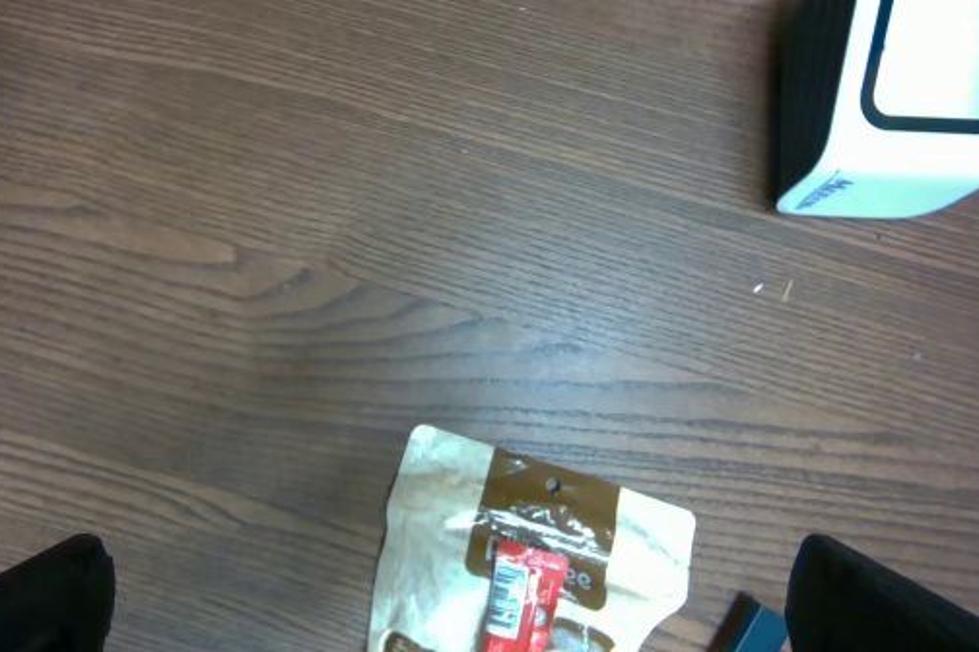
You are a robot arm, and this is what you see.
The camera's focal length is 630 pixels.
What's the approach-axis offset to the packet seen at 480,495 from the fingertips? 181 millimetres
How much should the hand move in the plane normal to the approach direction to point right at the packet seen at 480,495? 19 millimetres right, then 132 millimetres down
